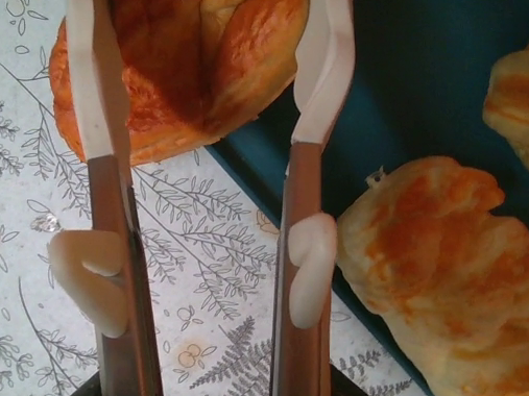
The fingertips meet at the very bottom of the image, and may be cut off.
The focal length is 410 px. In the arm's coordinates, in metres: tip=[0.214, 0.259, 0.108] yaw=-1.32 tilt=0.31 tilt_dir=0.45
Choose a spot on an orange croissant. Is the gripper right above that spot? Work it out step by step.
Orange croissant: pixel (210, 57)
Where the gripper would land: (225, 282)
Gap right in the image ≈ -0.002 m
Gap up in the image ≈ 0.087 m
Image right, in the arm's axes = (cos(yaw), sin(yaw)) = (cos(-1.32), sin(-1.32)) = (0.248, -0.969)
Image up, in the arm's axes = (-sin(yaw), cos(yaw)) = (0.969, 0.248)
Move = gap right · image right + gap up · image up = -0.002 · (0.248, -0.969) + 0.087 · (0.969, 0.248) = (0.084, 0.024) m
Goal = tip + move = (0.214, 0.259) + (0.084, 0.024) = (0.298, 0.283) m
Distance to move = √(0.084² + 0.024²) = 0.087 m
Lined up (within 0.02 m)? 0.087 ≥ 0.02, so no
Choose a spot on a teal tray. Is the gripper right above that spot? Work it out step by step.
Teal tray: pixel (428, 49)
Where the gripper would land: (225, 282)
Gap right in the image ≈ 0.083 m
Gap up in the image ≈ 0.098 m
Image right, in the arm's axes = (cos(yaw), sin(yaw)) = (cos(-1.32), sin(-1.32)) = (0.248, -0.969)
Image up, in the arm's axes = (-sin(yaw), cos(yaw)) = (0.969, 0.248)
Move = gap right · image right + gap up · image up = 0.083 · (0.248, -0.969) + 0.098 · (0.969, 0.248) = (0.116, -0.056) m
Goal = tip + move = (0.214, 0.259) + (0.116, -0.056) = (0.330, 0.203) m
Distance to move = √(0.116² + (-0.056)²) = 0.129 m
Lined up (within 0.02 m)? 0.129 ≥ 0.02, so no
